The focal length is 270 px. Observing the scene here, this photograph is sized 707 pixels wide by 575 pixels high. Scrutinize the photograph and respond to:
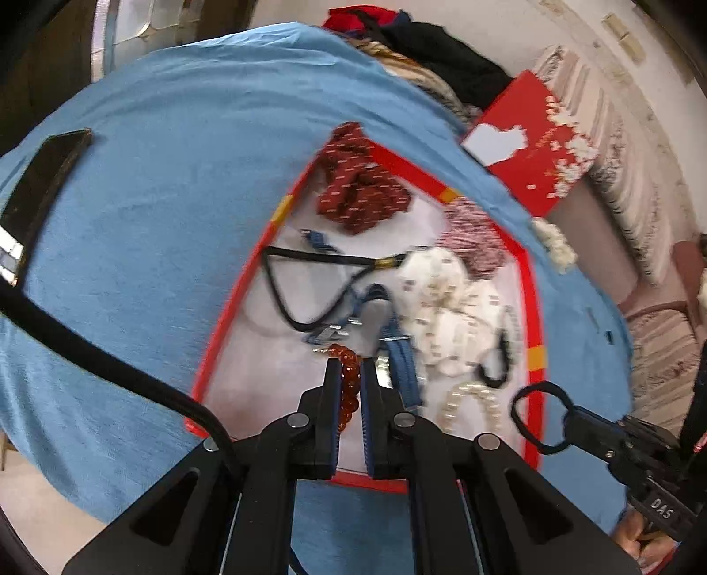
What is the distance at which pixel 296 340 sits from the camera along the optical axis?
149 millimetres

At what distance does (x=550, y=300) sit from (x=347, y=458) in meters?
0.37

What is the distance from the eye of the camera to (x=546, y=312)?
0.31 metres

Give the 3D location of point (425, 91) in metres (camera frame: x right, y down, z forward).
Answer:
(0.157, -0.434, 0.440)

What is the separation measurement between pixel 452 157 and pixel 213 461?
17.81 inches

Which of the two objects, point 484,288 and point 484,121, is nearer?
point 484,288

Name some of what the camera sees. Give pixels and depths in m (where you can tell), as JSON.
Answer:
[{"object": "phone", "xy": [39, 194]}, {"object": "red tray", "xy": [535, 309], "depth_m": 0.249}, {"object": "red bead bracelet", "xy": [348, 385]}]

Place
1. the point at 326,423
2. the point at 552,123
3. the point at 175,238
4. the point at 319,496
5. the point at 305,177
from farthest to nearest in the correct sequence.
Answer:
1. the point at 552,123
2. the point at 305,177
3. the point at 175,238
4. the point at 319,496
5. the point at 326,423

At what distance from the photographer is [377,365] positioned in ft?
0.50

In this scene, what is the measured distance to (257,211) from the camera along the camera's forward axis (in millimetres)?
176

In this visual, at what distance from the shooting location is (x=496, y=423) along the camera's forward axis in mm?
182

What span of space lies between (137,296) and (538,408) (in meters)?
0.33

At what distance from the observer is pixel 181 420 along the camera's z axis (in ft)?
0.36

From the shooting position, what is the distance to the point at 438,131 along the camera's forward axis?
39.6 centimetres

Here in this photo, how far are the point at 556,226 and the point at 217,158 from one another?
0.72 m

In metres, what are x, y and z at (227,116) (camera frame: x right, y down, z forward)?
(-0.121, -0.177, 0.203)

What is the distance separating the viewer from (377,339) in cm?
16.6

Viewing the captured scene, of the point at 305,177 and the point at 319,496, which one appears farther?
the point at 305,177
